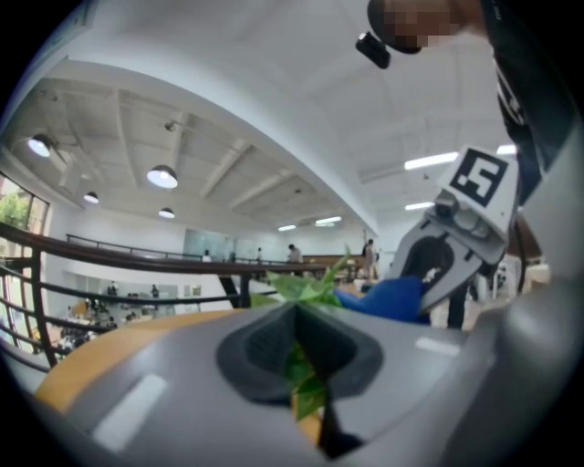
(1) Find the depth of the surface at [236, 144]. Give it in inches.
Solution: 112.4 inches
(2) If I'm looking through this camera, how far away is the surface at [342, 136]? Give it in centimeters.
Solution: 247.1 centimeters
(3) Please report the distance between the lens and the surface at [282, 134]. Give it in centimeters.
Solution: 131.2 centimeters
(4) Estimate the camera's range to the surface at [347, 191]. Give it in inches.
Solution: 103.6 inches
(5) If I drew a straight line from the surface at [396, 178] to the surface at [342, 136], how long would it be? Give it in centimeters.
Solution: 214.3 centimeters
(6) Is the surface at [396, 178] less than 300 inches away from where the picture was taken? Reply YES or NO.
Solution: YES
